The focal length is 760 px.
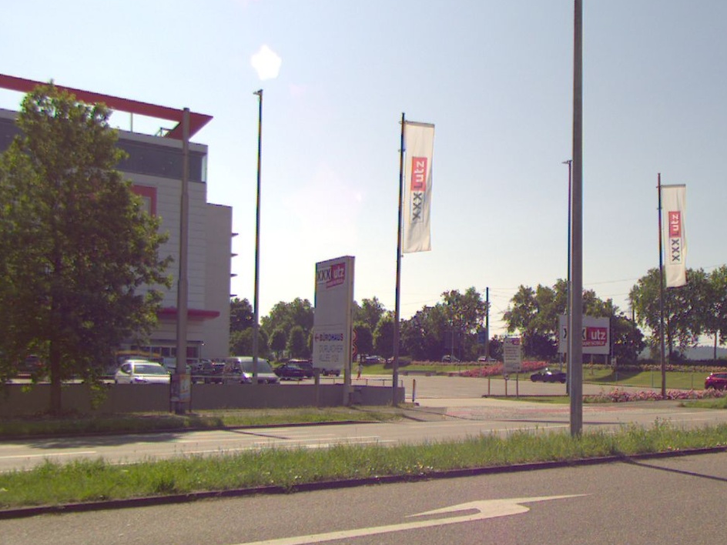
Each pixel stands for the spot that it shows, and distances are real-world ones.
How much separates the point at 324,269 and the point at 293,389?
676 centimetres

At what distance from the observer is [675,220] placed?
3848cm

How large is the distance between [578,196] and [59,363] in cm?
2034

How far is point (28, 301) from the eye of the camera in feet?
75.3

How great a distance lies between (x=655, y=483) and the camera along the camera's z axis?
8.04 meters

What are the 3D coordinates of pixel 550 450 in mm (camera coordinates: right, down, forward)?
(2484, 2269, 9749)

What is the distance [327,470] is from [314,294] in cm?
2353

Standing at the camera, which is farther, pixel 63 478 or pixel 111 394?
pixel 111 394

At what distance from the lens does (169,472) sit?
7.56m

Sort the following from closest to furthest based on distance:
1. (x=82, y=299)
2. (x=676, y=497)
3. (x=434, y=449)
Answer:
(x=676, y=497)
(x=434, y=449)
(x=82, y=299)

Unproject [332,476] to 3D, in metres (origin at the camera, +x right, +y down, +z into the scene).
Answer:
(-0.32, 2.09, 8.02)

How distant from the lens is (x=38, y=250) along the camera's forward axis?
24986 mm

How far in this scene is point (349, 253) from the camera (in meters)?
29.7

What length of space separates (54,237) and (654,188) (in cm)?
2894

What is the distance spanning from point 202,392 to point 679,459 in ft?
84.8

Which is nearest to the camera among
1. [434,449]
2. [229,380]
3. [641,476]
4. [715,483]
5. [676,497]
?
[676,497]

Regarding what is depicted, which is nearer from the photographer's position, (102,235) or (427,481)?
(427,481)

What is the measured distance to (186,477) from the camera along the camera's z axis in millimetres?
7624

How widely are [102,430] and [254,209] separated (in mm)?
17395

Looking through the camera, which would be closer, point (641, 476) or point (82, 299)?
point (641, 476)

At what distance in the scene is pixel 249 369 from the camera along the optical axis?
34.4m

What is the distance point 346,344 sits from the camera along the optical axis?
29.3 meters

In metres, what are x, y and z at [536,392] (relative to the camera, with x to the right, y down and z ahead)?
(9.26, 6.11, 39.51)
